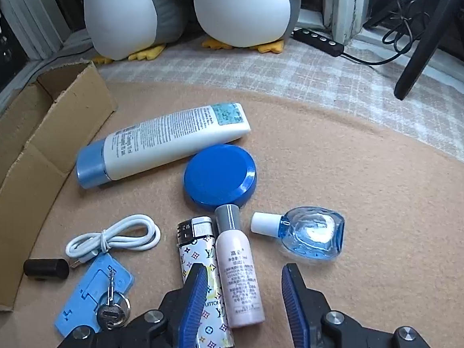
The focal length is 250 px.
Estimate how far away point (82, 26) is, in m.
0.413
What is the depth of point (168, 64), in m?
0.269
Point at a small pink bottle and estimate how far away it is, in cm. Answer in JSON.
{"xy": [243, 303], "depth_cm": 12.1}
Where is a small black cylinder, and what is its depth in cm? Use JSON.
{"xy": [41, 268], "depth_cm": 14.7}
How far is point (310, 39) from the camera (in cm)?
25.3
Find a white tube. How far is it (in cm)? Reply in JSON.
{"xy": [156, 142], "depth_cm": 16.9}
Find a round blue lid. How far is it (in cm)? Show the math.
Position in the image: (221, 175)
Endpoints: (184, 182), (256, 171)
Span in the image = √((256 − 184)² + (182 − 171)²) = 73 px
Physical span ≈ 4.9 cm
Depth = focal length × physical span ÷ span in the image = 250 × 4.9 ÷ 73 = 16.8 cm
